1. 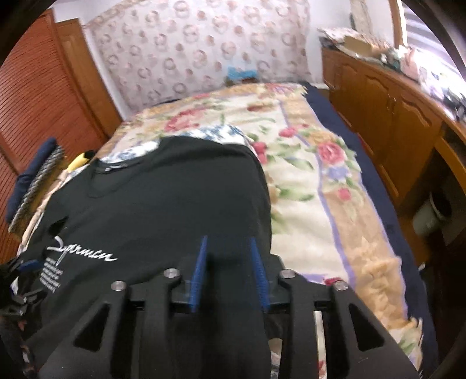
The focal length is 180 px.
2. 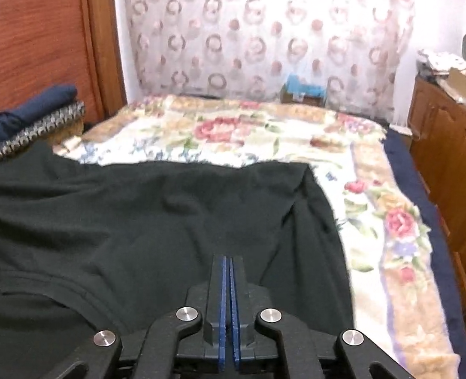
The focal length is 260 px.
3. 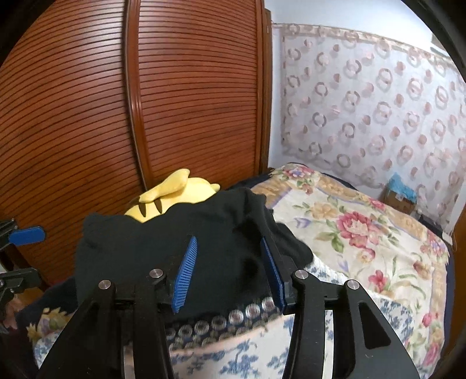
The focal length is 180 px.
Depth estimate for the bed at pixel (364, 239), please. 0.651 m
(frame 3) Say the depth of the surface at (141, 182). 0.695 m
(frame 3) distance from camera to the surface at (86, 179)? 0.508 m
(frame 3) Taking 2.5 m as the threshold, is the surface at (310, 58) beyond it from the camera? No
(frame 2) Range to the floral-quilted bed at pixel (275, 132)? 1.132 m
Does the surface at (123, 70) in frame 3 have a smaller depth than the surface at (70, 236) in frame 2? No
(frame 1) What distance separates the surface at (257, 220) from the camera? 0.164 m
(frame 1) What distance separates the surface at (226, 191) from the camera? 0.183 m
